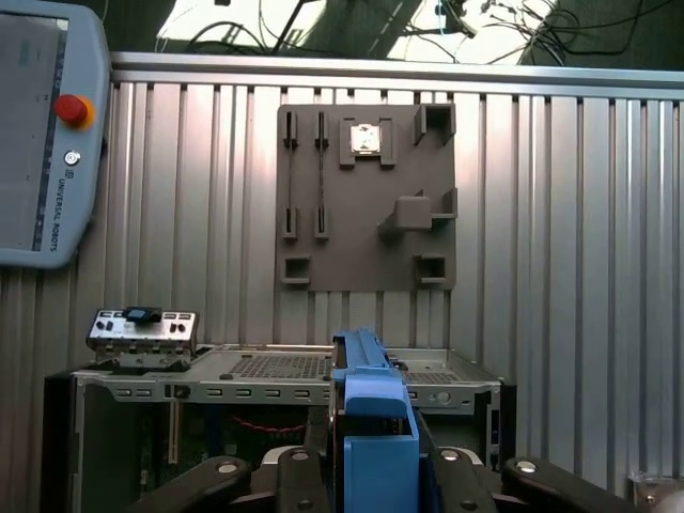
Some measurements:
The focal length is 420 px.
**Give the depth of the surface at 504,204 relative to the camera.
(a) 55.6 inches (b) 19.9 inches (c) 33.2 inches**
b

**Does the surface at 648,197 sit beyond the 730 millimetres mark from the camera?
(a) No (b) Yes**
a

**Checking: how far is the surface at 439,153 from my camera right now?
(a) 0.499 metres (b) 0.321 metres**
a

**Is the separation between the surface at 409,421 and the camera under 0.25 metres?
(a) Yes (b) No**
a

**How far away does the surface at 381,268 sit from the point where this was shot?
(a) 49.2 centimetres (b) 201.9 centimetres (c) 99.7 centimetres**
a

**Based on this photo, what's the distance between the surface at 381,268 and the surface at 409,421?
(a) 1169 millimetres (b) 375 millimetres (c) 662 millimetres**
b

